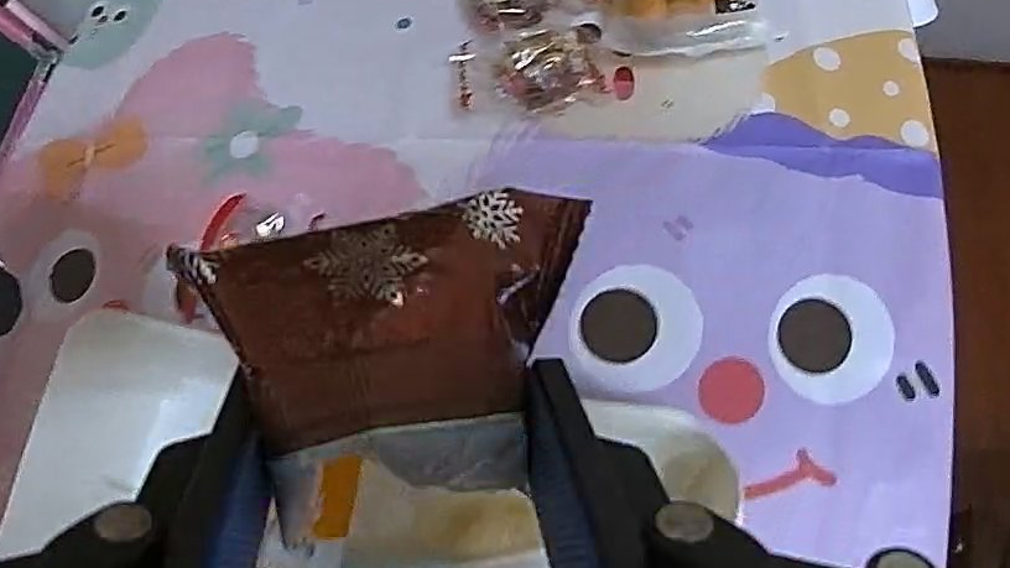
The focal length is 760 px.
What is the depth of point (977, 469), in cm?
75.9
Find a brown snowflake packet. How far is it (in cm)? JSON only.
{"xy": [394, 321], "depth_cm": 11.1}
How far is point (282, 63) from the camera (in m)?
0.53
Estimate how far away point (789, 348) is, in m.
0.33
